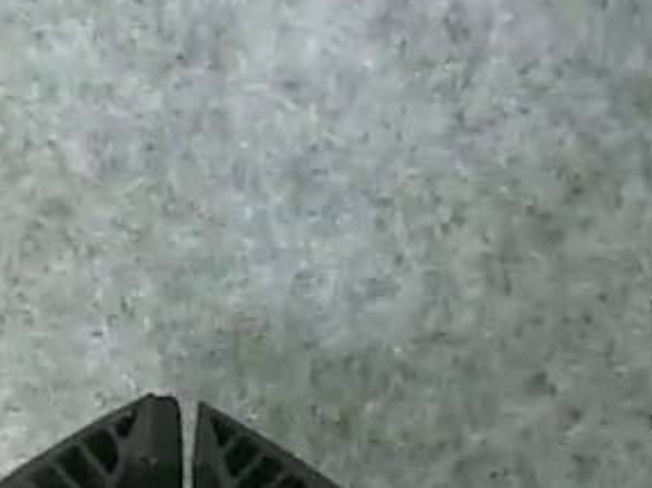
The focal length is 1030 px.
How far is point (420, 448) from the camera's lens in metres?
0.137

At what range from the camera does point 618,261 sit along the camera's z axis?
0.141m

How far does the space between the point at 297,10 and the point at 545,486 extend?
73mm

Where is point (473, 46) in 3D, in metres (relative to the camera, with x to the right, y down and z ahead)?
(0.020, -0.027, 0.144)

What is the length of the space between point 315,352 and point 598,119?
50mm

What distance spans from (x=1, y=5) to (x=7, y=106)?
14 millimetres

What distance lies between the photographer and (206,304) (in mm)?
138

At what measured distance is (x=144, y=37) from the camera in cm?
14.2

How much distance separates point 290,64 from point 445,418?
0.052 m

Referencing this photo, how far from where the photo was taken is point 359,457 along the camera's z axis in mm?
136

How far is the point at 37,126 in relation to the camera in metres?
0.140

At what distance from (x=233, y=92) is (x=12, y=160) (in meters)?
0.032

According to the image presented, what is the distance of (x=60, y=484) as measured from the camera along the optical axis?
0.361ft

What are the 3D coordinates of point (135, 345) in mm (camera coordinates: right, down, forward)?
(-26, 14, 136)

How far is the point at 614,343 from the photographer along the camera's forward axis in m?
0.140

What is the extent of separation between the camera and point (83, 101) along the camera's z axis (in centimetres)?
14.0

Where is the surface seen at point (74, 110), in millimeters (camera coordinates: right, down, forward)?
(-35, -18, 140)
